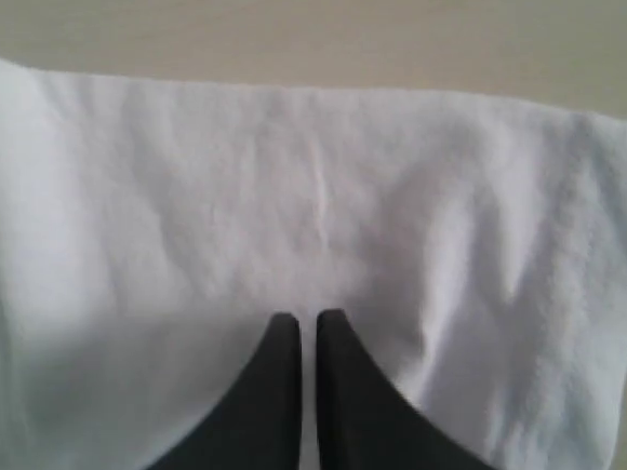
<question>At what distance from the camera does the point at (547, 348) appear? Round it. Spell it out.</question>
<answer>Fourteen centimetres.</answer>
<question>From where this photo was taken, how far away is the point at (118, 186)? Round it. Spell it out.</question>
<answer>Fifteen centimetres.</answer>
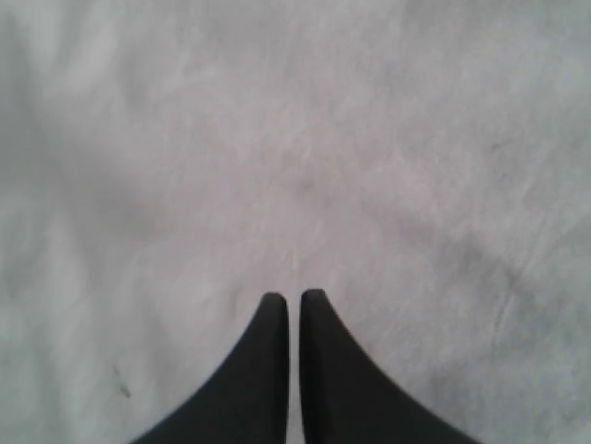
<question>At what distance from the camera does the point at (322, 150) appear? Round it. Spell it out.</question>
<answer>Fourteen centimetres.</answer>
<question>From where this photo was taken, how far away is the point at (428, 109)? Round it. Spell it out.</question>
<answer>Thirteen centimetres.</answer>
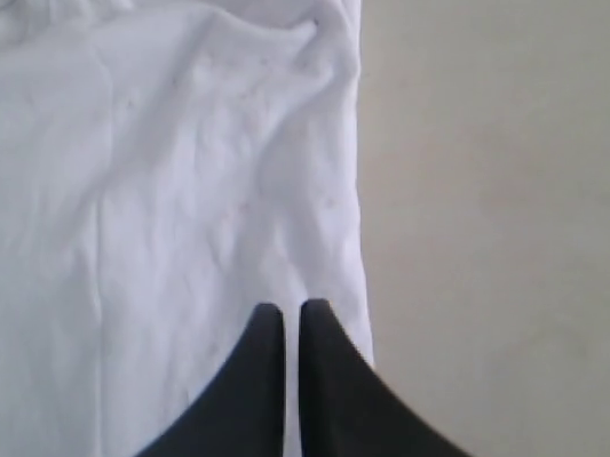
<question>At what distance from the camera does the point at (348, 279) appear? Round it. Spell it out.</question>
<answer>Twenty-two centimetres.</answer>
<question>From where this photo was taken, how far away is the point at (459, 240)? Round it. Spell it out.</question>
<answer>Twenty-one centimetres.</answer>
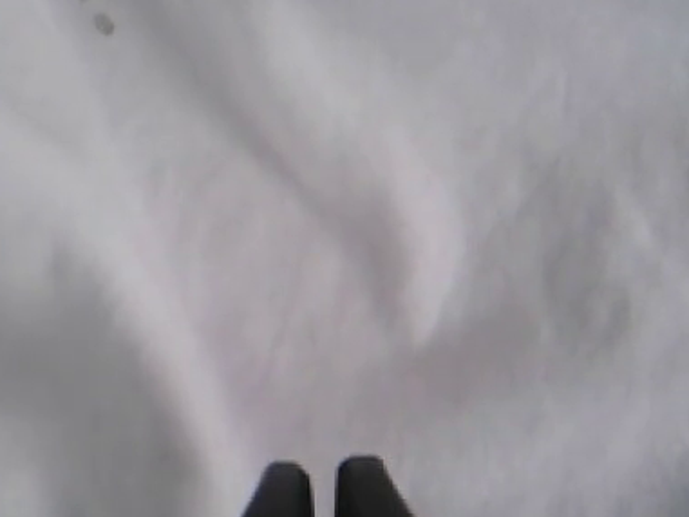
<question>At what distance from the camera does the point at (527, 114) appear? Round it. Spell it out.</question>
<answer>Sixteen centimetres.</answer>
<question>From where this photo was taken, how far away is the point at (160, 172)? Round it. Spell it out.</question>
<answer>Seventeen centimetres.</answer>
